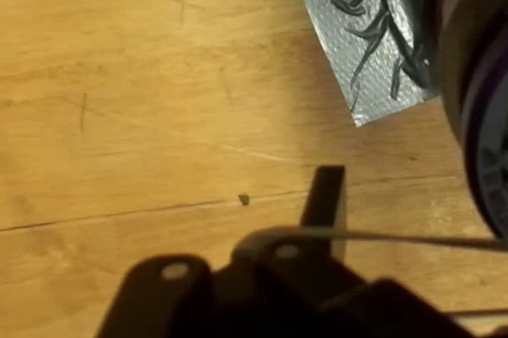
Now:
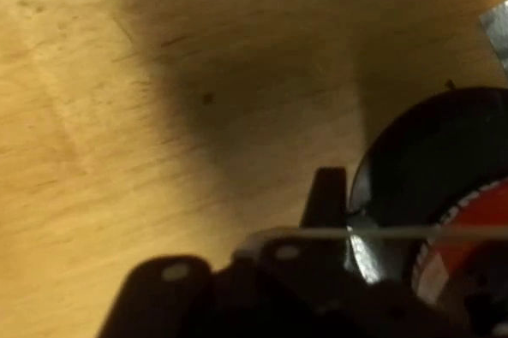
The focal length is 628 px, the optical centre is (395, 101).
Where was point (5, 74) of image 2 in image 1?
out of view
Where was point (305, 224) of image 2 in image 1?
on the gripper
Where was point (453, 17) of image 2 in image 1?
out of view
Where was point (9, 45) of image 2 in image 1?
out of view
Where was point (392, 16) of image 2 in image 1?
out of view
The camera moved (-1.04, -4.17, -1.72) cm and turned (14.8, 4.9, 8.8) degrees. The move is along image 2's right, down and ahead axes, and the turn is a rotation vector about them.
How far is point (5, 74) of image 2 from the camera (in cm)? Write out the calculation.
Same point in image 1: out of view, so can't triangulate
Depth by eye ≈ 22.6 cm
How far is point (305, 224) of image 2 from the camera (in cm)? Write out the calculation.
Same point in image 1: it moves with the camera, so can't triangulate
Depth by eye ≈ 12.7 cm
